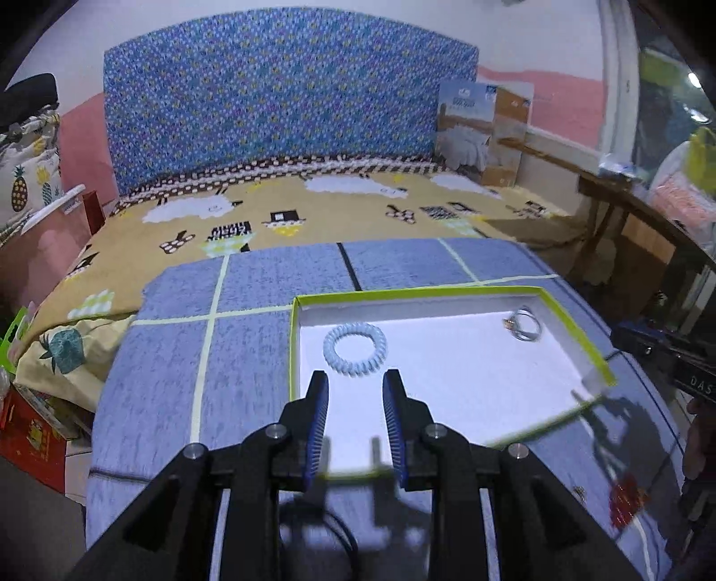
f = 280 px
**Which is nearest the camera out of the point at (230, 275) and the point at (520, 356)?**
Pretty sure it's the point at (520, 356).

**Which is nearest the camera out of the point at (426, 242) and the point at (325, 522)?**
Pretty sure it's the point at (325, 522).

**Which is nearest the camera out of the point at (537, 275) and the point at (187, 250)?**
Pretty sure it's the point at (537, 275).

